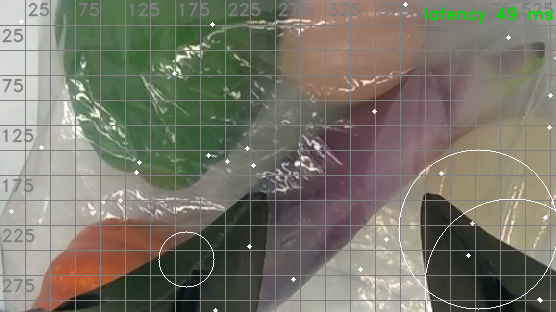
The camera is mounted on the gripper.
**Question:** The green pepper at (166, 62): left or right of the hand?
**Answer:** left

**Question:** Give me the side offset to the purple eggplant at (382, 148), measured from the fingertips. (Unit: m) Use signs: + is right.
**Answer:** 0.014

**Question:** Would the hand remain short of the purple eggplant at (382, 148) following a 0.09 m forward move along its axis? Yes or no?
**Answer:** No

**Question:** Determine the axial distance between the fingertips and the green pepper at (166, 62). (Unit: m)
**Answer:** 0.053

